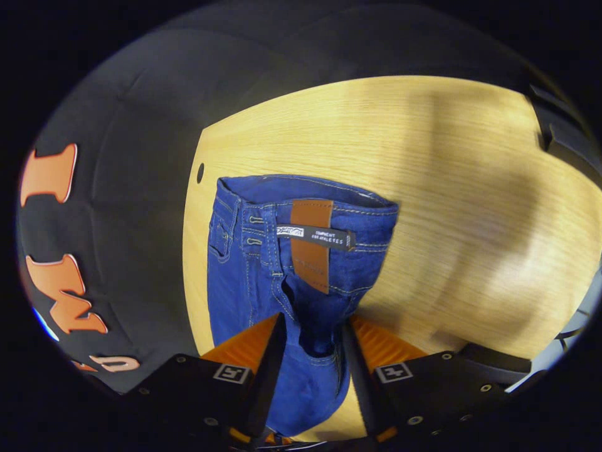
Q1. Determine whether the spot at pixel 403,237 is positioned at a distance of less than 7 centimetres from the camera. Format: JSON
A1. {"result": false}

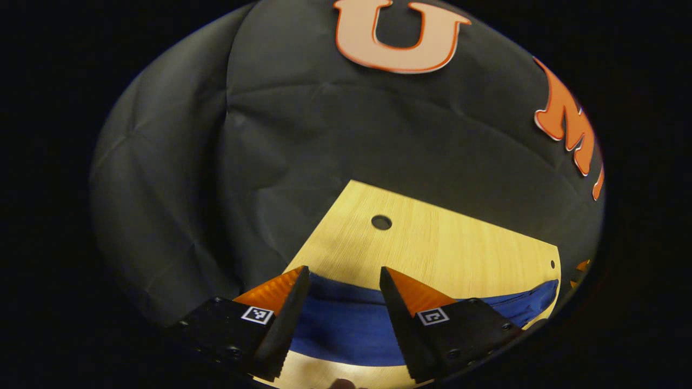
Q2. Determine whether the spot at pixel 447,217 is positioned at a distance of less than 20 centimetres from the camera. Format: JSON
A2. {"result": false}

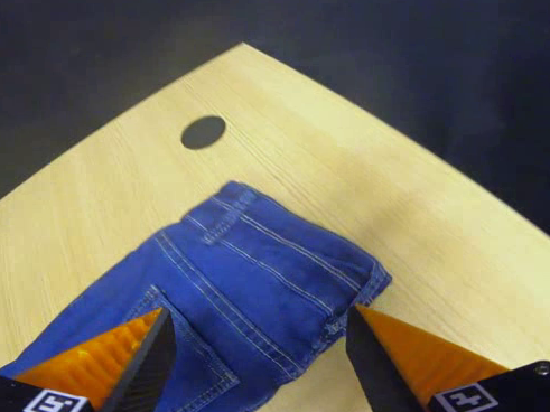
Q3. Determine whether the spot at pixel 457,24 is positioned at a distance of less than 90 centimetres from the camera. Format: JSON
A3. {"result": true}

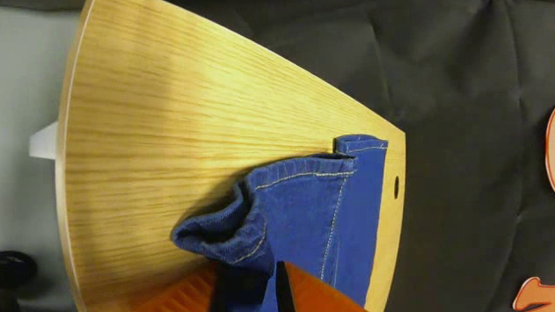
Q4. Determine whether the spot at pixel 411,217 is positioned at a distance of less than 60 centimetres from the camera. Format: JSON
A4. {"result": false}

